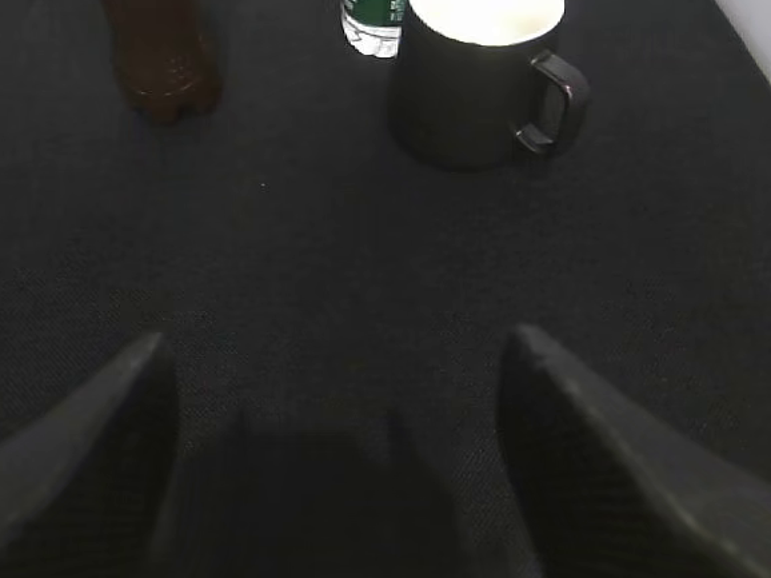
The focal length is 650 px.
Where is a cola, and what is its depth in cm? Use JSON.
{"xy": [159, 28], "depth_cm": 35.0}
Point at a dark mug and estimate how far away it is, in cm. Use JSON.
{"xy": [471, 60], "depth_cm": 33.6}
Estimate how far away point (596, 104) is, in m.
0.419
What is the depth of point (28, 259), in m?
0.347
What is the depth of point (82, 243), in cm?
35.4
